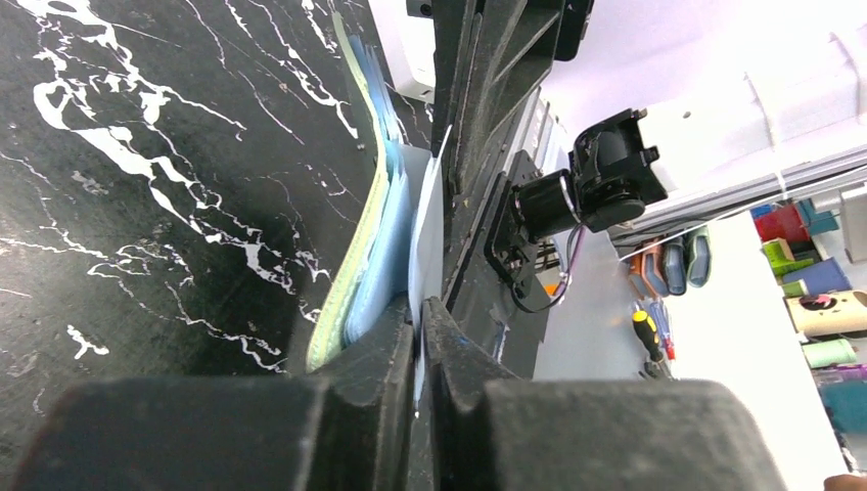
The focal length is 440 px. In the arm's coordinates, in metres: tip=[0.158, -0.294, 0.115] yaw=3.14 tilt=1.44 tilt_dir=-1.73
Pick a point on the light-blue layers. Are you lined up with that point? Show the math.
Light-blue layers: pixel (379, 256)
Where the gripper would land if lowered straight down: (251, 354)
Gap right in the image ≈ -0.035 m, after correcting for the viewing angle (in raw pixels, the point is right of the landing spot)
Gap up in the image ≈ -0.002 m
Image right, in the arm's axes = (cos(yaw), sin(yaw)) = (cos(3.14), sin(3.14)) = (-1.000, 0.002)
Image up, in the arm's axes = (-sin(yaw), cos(yaw)) = (-0.002, -1.000)
Move = gap right × image right + gap up × image up = -0.035 × (-1.000, 0.002) + (-0.002) × (-0.002, -1.000) = (0.035, 0.002) m
Target = tip + move = (0.158, -0.294) + (0.035, 0.002) = (0.193, -0.292) m
Distance to move = √(0.035² + 0.002²) = 0.035 m
Lined up (within 0.02 m)? 0.035 ≥ 0.02, so no
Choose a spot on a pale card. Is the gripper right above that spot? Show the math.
Pale card: pixel (426, 230)
Where the gripper would land if lowered straight down: (251, 354)
Gap right in the image ≈ -0.019 m, after correcting for the viewing angle (in raw pixels, the point is right of the landing spot)
Gap up in the image ≈ 0.012 m
Image right, in the arm's axes = (cos(yaw), sin(yaw)) = (cos(3.14), sin(3.14)) = (-1.000, 0.002)
Image up, in the arm's axes = (-sin(yaw), cos(yaw)) = (-0.002, -1.000)
Move = gap right × image right + gap up × image up = -0.019 × (-1.000, 0.002) + 0.012 × (-0.002, -1.000) = (0.019, -0.012) m
Target = tip + move = (0.158, -0.294) + (0.019, -0.012) = (0.177, -0.306) m
Distance to move = √(0.019² + (-0.012)²) = 0.022 m
Lined up (within 0.02 m)? 0.022 ≥ 0.02, so no
